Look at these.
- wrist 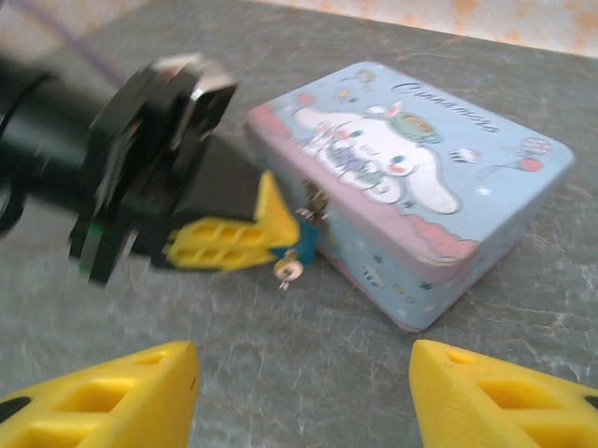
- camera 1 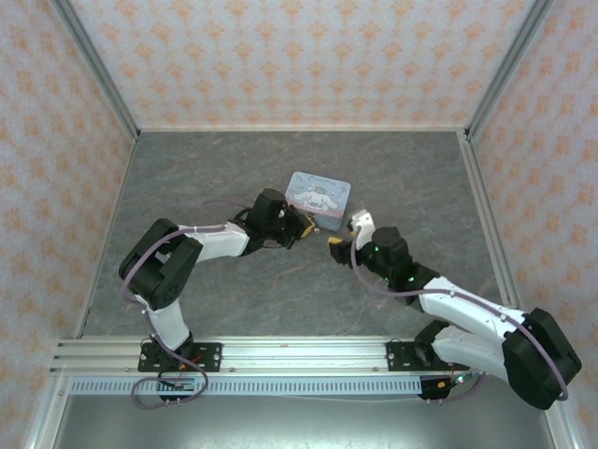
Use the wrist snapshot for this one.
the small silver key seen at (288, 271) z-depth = 207 mm
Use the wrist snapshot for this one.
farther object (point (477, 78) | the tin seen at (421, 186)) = point (477, 78)
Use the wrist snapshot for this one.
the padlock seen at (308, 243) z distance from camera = 224 mm
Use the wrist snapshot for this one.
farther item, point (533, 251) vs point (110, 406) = point (533, 251)
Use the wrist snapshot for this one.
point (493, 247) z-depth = 204 mm
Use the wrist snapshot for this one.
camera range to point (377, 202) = 201 mm
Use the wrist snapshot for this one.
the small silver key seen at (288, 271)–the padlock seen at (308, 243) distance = 24 mm
